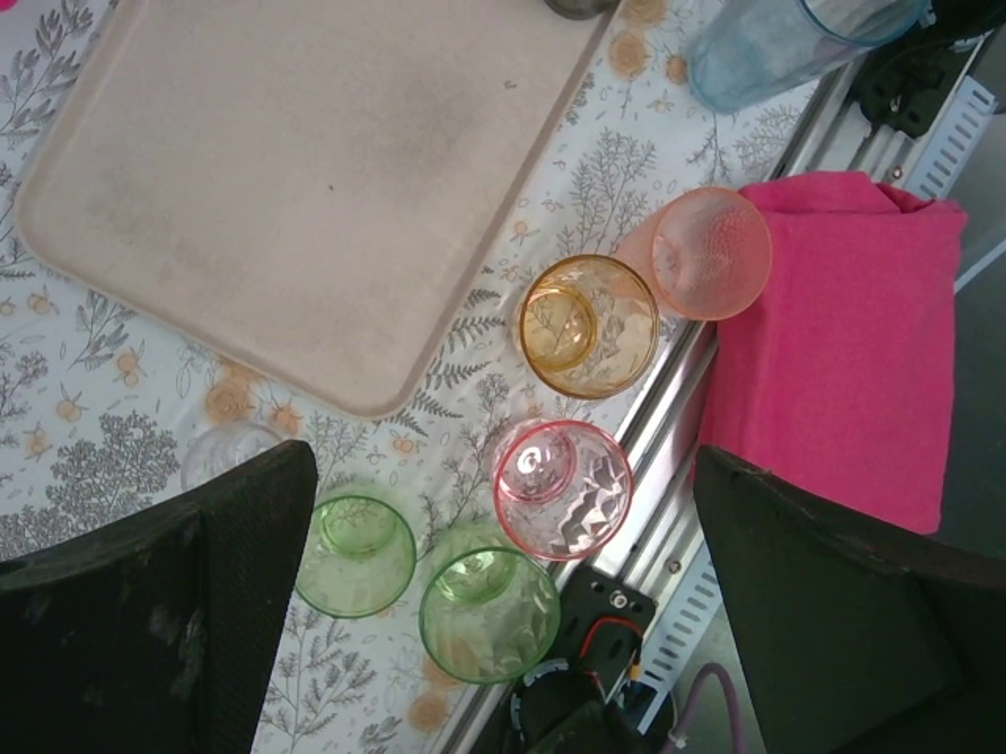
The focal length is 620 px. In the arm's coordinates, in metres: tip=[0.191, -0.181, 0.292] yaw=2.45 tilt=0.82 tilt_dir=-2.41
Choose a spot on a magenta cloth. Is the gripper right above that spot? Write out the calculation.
Magenta cloth: pixel (833, 384)
Where the gripper would land: (443, 381)
Offset right in the image ≈ 0.269 m
Offset up in the image ≈ -0.003 m
Image right, in the arm's axes = (cos(yaw), sin(yaw)) = (cos(2.45), sin(2.45)) = (-0.770, 0.638)
Image up, in the arm's axes = (-sin(yaw), cos(yaw)) = (-0.638, -0.770)
Move = offset right × image right + offset up × image up = 0.269 × (-0.770, 0.638) + (-0.003) × (-0.638, -0.770) = (-0.205, 0.174) m
Target = tip + move = (0.191, -0.181) + (-0.205, 0.174) = (-0.014, -0.007) m
Length of the move = √((-0.205)² + 0.174²) = 0.269 m
Lined up (within 0.02 m)? 0.269 ≥ 0.02, so no
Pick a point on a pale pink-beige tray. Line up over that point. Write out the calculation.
Pale pink-beige tray: pixel (288, 176)
Where the gripper would land: (443, 381)
Offset right in the image ≈ -0.101 m
Offset up in the image ≈ 0.136 m
Image right, in the arm's axes = (cos(yaw), sin(yaw)) = (cos(2.45), sin(2.45)) = (-0.770, 0.638)
Image up, in the arm's axes = (-sin(yaw), cos(yaw)) = (-0.638, -0.770)
Move = offset right × image right + offset up × image up = -0.101 × (-0.770, 0.638) + 0.136 × (-0.638, -0.770) = (-0.009, -0.169) m
Target = tip + move = (0.191, -0.181) + (-0.009, -0.169) = (0.182, -0.350) m
Length of the move = √((-0.009)² + (-0.169)²) = 0.169 m
Lined up already (within 0.02 m)? 0.169 ≥ 0.02, so no
